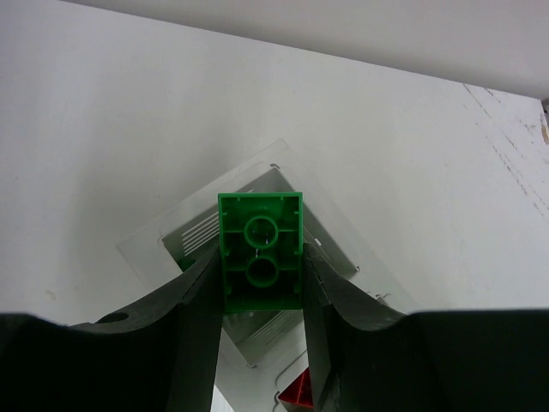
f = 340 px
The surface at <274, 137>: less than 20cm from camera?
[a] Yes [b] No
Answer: b
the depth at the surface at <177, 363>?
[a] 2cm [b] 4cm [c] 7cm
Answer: c
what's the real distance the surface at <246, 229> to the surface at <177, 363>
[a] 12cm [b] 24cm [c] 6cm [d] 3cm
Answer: c
